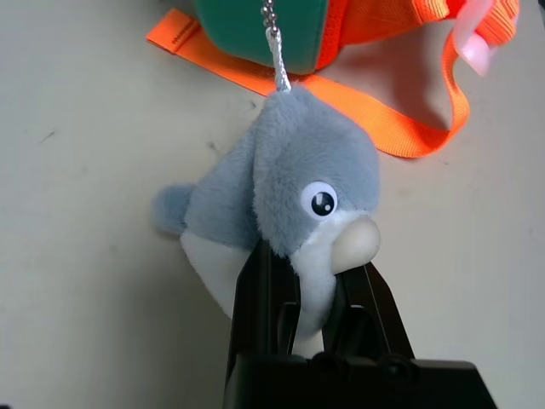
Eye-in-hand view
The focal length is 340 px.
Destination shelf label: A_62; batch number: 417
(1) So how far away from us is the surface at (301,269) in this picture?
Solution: Its depth is about 9.9 cm.
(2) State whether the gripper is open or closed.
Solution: The gripper is partly open, with its jaws on either side of part of a plush toy.
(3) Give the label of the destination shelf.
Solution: A_62
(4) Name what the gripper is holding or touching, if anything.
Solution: A grey and white plush toy
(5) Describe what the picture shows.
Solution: A black gripper is at a grey and white plush animal with a chain attached, lying on a pale surface near a green object and an orange strap.
